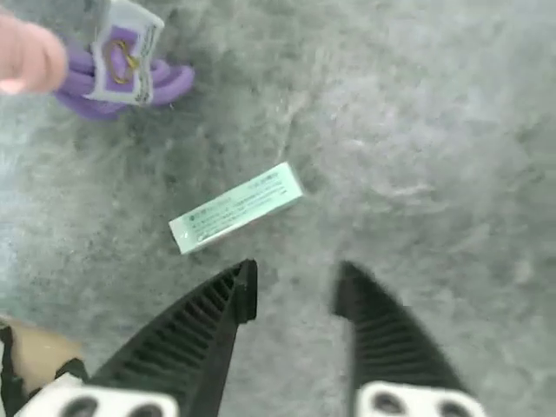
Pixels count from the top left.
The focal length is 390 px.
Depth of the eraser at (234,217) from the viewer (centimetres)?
17.7cm.
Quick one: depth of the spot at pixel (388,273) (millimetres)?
168mm.
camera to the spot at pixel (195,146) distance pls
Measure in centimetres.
18.6cm.
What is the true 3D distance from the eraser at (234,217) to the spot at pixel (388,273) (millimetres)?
72mm.
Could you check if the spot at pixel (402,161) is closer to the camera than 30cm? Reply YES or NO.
YES.
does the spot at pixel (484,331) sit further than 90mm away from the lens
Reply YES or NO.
YES.
